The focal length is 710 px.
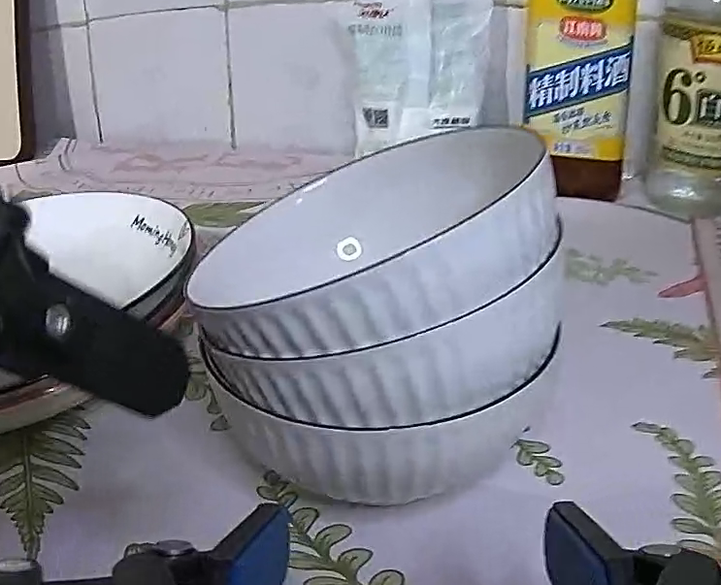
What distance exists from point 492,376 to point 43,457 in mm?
190

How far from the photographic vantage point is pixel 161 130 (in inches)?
25.76

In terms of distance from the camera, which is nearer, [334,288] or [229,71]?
[334,288]

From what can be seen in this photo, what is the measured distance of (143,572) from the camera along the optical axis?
0.089 meters

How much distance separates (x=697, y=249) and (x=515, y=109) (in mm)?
180

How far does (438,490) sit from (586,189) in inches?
13.21

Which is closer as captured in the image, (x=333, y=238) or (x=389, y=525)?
(x=389, y=525)

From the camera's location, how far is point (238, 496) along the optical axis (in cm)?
25.1

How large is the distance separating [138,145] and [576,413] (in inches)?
20.62

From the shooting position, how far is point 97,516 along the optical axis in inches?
9.54

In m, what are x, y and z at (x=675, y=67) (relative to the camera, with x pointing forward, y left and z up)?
(0.436, -0.208, 0.156)

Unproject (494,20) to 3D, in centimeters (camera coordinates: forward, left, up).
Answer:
(50.6, -9.6, 20.4)

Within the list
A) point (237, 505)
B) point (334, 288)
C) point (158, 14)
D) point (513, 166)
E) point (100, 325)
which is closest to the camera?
point (100, 325)

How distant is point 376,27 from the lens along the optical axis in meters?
0.514

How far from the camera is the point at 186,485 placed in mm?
256

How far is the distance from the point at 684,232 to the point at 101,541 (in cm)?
39.7

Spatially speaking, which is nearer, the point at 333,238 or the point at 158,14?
the point at 333,238

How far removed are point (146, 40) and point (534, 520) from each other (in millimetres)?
556

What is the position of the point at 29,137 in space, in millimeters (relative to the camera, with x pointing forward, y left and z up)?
(639, 322, 155)

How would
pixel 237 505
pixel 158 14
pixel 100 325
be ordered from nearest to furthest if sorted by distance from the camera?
pixel 100 325
pixel 237 505
pixel 158 14

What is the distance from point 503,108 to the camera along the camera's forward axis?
52.8 centimetres

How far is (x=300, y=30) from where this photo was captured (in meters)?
0.569

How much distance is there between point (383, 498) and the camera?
8.36 inches
